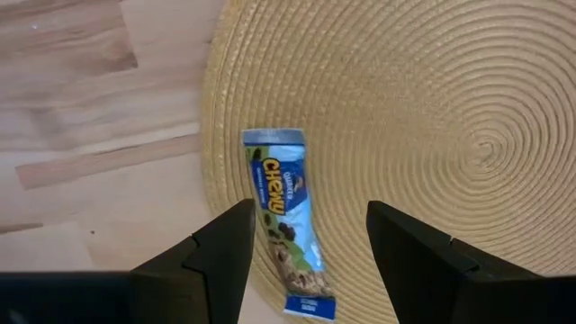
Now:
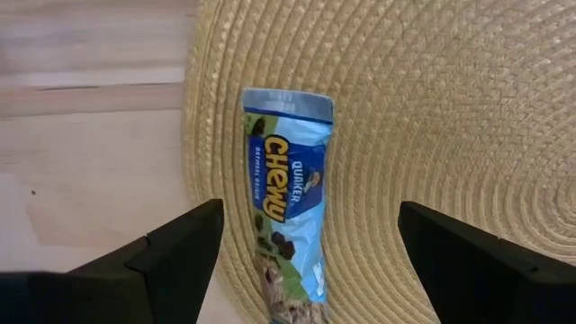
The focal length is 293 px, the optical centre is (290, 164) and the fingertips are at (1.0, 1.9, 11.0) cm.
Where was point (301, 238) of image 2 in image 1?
[299, 224]
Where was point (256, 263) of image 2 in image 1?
[269, 251]
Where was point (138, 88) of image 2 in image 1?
[167, 142]
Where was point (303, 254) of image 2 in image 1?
[302, 235]
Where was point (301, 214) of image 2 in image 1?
[295, 207]
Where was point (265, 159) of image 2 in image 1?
[264, 175]
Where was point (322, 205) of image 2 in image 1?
[309, 199]
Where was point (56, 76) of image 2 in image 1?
[106, 143]
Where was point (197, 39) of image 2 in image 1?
[206, 103]
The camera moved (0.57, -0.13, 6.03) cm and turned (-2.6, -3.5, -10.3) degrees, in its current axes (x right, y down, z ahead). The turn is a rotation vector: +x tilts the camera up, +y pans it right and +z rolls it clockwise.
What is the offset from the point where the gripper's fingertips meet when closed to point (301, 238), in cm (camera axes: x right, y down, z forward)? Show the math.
Match in image 1: (299, 224)
Lens distortion: small
With the camera's turn undone = (299, 224) rotated by (2.6, 3.5, 10.3) degrees = (307, 213)
Parallax in y = 213 - 238 = -25 px
Pixels from centre = 213 - 164 = 49 px
Depth = (focal length * move down - pixels from centre * move ahead) / parallax = (293 * (-0.13) - 49 * 6.03) / (-25) = (-38.09 - 295.47) / (-25) = -333.56 / (-25) = 13.3 cm
Right of the camera = (x - centre x) * depth / focal length = (301 - 290) * 13.3 / 293 = 0.5 cm
Down from the camera = (y - centre y) * depth / focal length = (238 - 164) * 13.3 / 293 = 3.4 cm
Offset = (right, down, depth) - fingertips = (0.5, 3.4, 13.3) - (1.0, 1.9, 11.0) = (-0.5, 1.5, 2.3) cm
Between the fingers? no
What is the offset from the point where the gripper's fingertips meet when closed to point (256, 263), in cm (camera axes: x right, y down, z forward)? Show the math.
Match in image 1: (269, 251)
Lens distortion: small
With the camera's turn undone = (269, 251) rotated by (2.6, 3.5, 10.3) degrees = (273, 233)
Parallax in y = 233 - 263 = -30 px
Pixels from centre = 233 - 164 = 69 px
Depth = (focal length * move down - pixels from centre * move ahead) / parallax = (293 * (-0.13) - 69 * 6.03) / (-30) = (-38.09 - 416.07) / (-30) = -454.16 / (-30) = 15.1 cm
Right of the camera = (x - centre x) * depth / focal length = (256 - 290) * 15.1 / 293 = -1.8 cm
Down from the camera = (y - centre y) * depth / focal length = (263 - 164) * 15.1 / 293 = 5.1 cm
Offset = (right, down, depth) - fingertips = (-1.8, 5.1, 15.1) - (1.0, 1.9, 11.0) = (-2.8, 3.2, 4.1) cm
Between the fingers? no
